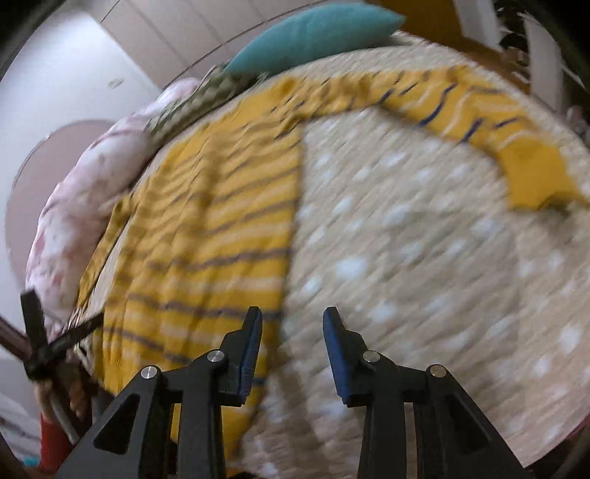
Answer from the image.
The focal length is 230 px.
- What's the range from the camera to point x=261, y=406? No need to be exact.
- 5 in
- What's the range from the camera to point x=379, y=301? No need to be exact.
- 4 in
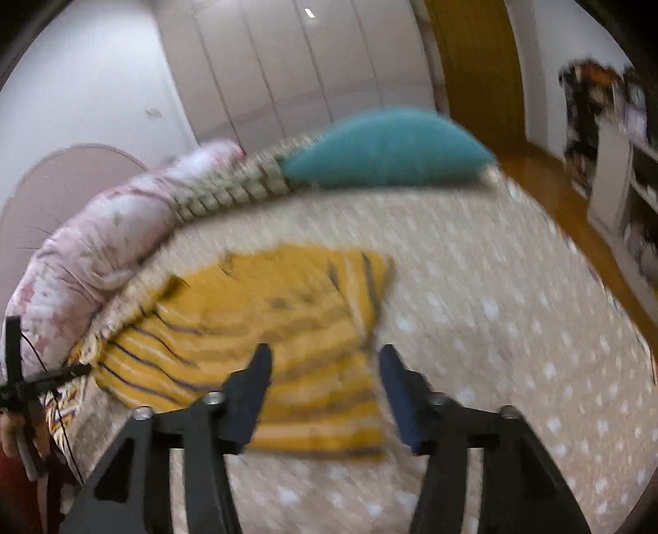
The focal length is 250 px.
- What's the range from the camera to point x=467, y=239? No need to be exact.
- 12 in
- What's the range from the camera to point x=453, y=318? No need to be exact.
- 9 in
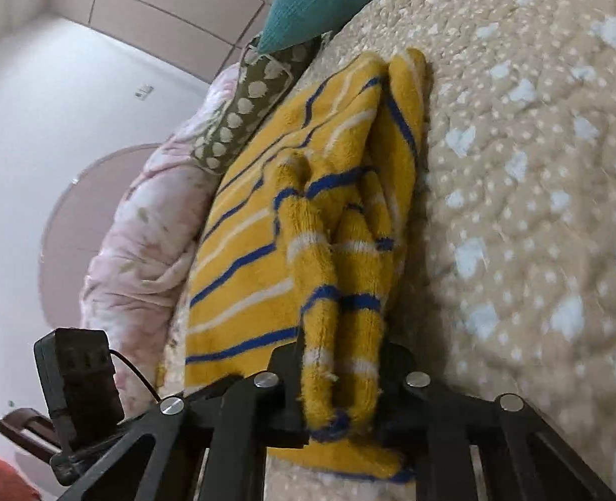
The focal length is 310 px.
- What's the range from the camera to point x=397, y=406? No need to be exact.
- 3 in
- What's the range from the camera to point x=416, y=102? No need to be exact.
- 6 in
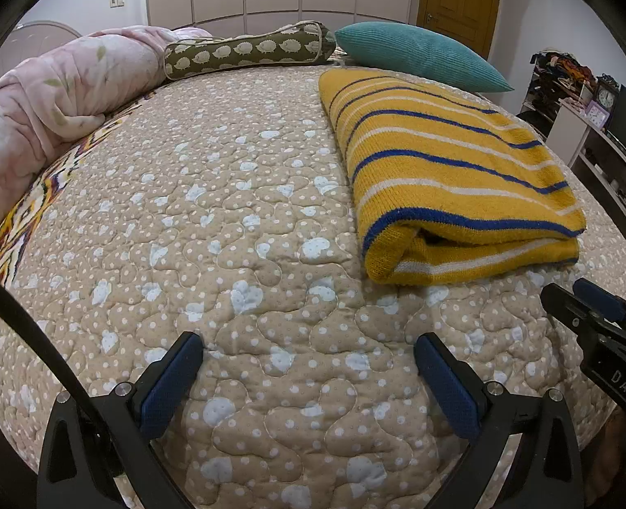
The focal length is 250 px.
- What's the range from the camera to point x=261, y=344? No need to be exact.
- 4 in
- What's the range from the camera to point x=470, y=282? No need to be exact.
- 5 in
